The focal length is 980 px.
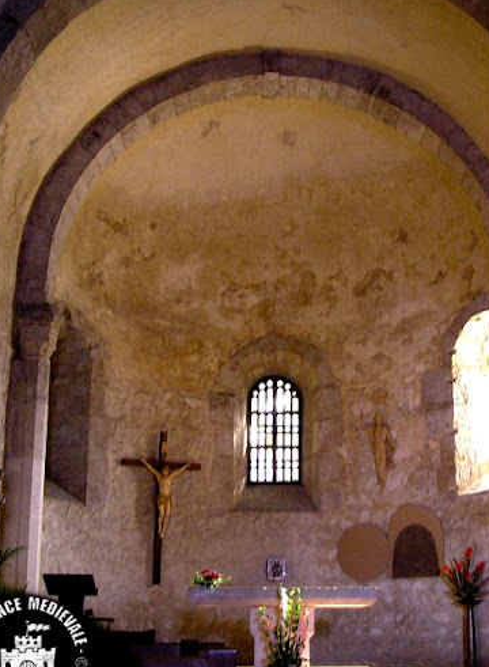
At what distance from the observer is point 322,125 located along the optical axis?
45.7 ft

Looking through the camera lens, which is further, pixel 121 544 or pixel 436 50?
pixel 121 544

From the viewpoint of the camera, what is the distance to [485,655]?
39.9ft

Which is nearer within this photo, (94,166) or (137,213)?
(94,166)

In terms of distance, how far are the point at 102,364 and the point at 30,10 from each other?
5747mm

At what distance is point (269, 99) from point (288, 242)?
2390 mm

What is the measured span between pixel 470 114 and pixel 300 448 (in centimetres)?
579

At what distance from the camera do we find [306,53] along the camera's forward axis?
40.7 ft

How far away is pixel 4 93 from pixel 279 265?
6340 mm

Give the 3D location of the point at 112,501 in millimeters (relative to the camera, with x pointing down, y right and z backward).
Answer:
(2307, -1814, -13615)

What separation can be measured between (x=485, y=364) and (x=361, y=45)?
188 inches

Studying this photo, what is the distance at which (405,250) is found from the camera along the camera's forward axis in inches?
559

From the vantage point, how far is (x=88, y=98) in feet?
37.8

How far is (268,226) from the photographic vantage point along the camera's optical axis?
14.9 meters

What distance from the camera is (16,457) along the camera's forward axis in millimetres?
10997

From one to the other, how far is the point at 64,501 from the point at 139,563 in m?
1.46

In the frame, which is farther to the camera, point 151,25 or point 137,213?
point 137,213

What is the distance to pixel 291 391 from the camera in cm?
1529

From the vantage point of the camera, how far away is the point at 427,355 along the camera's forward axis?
1371 cm

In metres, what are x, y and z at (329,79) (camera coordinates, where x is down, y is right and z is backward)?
(-3.25, 1.08, -12.44)

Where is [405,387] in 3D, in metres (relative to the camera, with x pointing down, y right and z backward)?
(0.77, 2.27, -13.85)
